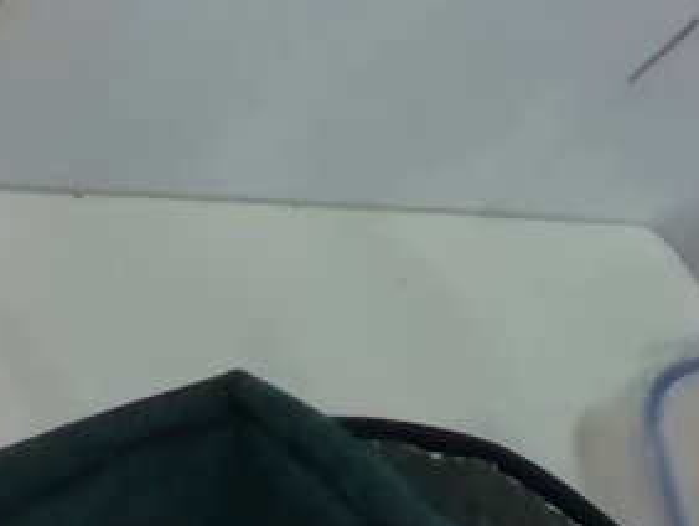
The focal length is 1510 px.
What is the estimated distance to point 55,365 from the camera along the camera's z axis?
495 millimetres

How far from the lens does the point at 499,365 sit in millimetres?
710

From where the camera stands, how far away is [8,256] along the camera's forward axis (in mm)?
512

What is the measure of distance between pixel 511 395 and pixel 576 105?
0.142 metres

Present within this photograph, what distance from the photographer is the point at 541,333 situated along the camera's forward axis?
762 millimetres

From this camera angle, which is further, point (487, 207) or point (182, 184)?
point (487, 207)

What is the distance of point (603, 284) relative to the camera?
2.802 feet

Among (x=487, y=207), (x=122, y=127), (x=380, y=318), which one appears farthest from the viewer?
(x=487, y=207)

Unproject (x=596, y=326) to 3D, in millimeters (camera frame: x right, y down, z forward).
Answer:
(132, 34, 814)

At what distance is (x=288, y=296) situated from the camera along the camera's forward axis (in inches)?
24.37

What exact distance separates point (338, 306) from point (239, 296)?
0.062 meters

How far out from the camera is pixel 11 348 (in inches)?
19.07

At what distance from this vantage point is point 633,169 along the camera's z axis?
2.775 feet

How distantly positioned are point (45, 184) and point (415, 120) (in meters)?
0.178

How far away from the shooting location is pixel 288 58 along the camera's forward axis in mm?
551

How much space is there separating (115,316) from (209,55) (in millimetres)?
97

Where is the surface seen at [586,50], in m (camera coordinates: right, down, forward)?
(0.104, -0.093, 0.676)

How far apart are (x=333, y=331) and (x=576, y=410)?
16.6 centimetres

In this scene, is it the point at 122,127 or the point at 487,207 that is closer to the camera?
the point at 122,127

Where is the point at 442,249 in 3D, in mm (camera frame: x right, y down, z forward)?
(46, -7, 742)

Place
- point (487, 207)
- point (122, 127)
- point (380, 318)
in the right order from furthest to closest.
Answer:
point (487, 207)
point (380, 318)
point (122, 127)

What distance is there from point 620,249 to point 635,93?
0.563 feet
